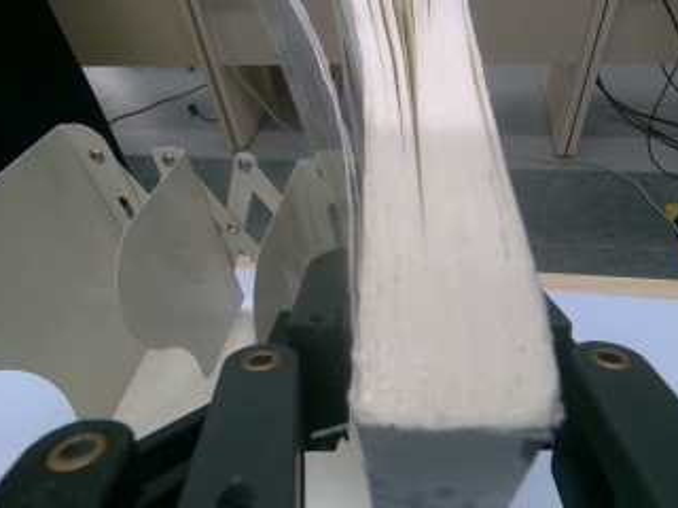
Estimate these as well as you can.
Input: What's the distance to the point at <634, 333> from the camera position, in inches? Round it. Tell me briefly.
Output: From the lens, the point at <634, 333> is about 13in away.
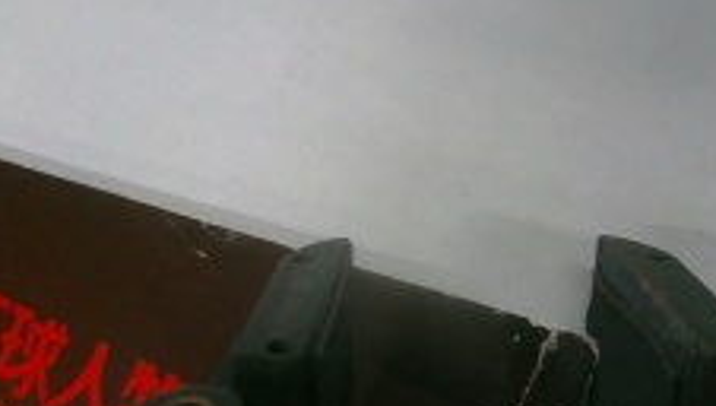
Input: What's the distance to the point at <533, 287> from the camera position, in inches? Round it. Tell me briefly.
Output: From the lens, the point at <533, 287> is about 5in away.
